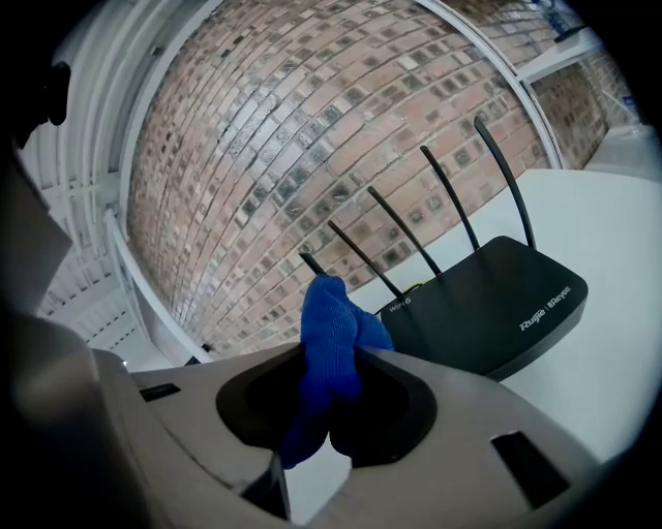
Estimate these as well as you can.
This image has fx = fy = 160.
Operator: Which is nearer to the camera, would you say: the point at column 451, row 327 or the point at column 339, row 151? Reply in plain English.
Robot: Measured from the camera, the closer of the point at column 451, row 327 and the point at column 339, row 151 is the point at column 451, row 327.
Operator: Find the depth of the point at column 293, row 165. Roughly is fine. Reply in plain English.
Robot: The scene depth at the point at column 293, row 165 is 42 cm.
Operator: distance camera the point at column 226, row 174
Roughly is fine. Reply in plain English.
Robot: From the lens, the point at column 226, row 174 is about 47 cm away.
Operator: depth check: the point at column 392, row 123 vs the point at column 290, row 329, which is farther
Reply in plain English.
Robot: When the point at column 392, row 123 and the point at column 290, row 329 are compared by camera distance, the farther is the point at column 290, row 329.
Operator: Quick one: depth of the point at column 326, row 199? Roughly is fine. Reply in plain English.
Robot: The estimated depth of the point at column 326, row 199 from the camera is 44 cm.
Operator: What distance is there between the point at column 392, row 123 and the point at column 293, row 165? Roughly is fine. Reply in plain English.
Robot: The segment joining the point at column 392, row 123 and the point at column 293, row 165 has a length of 31 cm.
